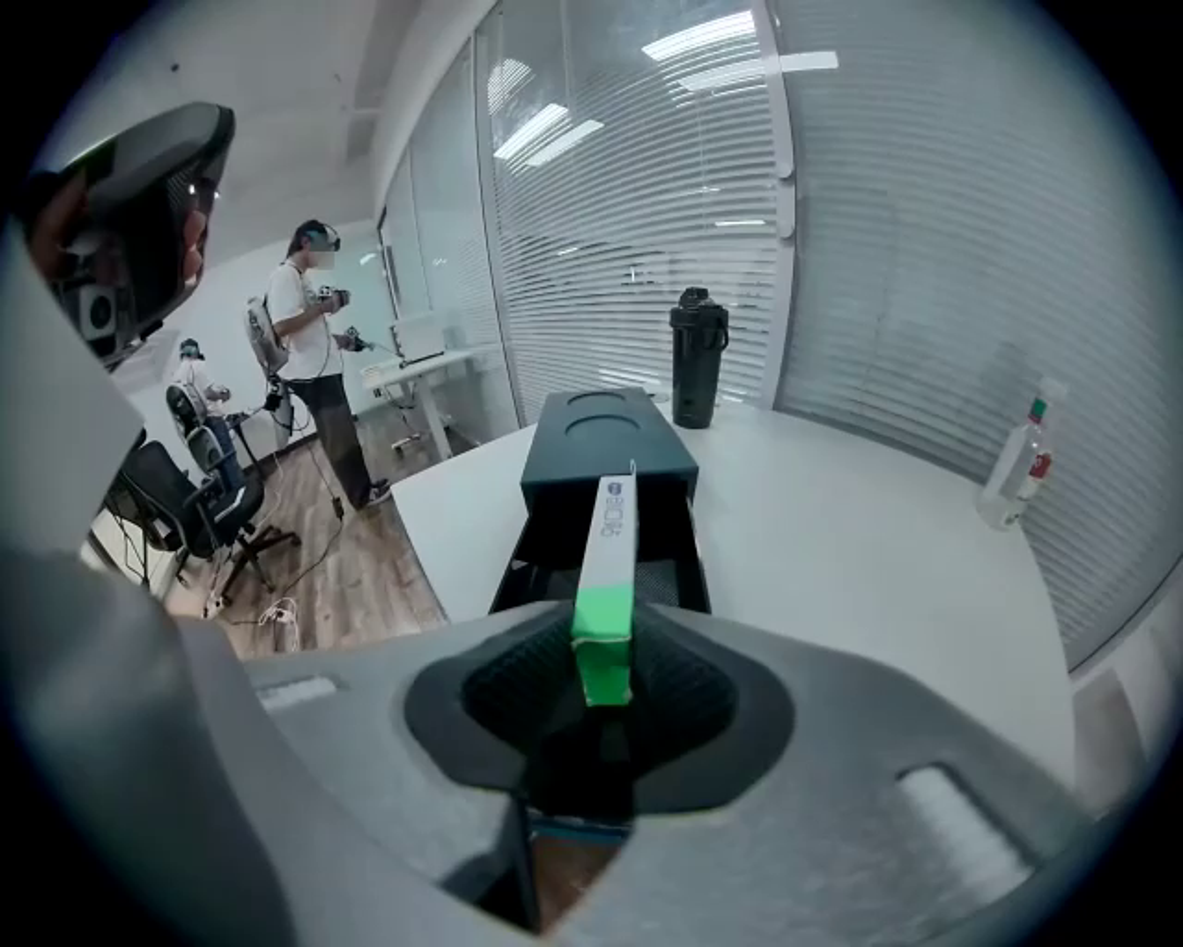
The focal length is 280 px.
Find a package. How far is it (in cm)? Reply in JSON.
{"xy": [609, 555], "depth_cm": 12.0}
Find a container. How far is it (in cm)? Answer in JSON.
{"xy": [601, 435], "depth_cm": 28.8}
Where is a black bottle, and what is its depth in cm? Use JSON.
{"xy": [694, 361], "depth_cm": 38.4}
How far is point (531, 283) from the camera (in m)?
0.876
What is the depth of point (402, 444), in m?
2.248
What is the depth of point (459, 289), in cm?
127.5
